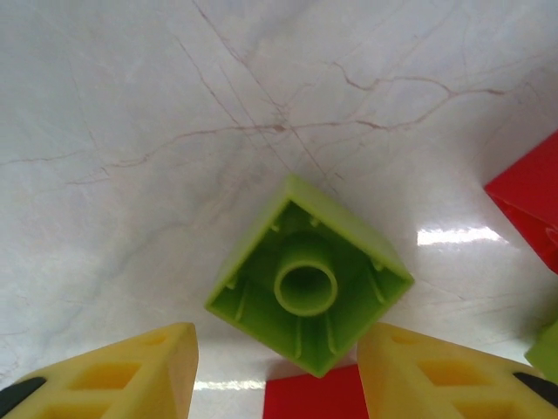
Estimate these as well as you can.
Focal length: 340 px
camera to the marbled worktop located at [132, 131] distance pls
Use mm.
approximately 85mm
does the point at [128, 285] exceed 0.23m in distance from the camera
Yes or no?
no
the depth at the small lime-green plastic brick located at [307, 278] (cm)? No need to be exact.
approximately 9cm
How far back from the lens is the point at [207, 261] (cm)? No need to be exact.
approximately 10cm
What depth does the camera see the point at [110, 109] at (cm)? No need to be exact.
approximately 8cm
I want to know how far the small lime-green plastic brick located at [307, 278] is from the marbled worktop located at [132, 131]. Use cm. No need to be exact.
approximately 6cm
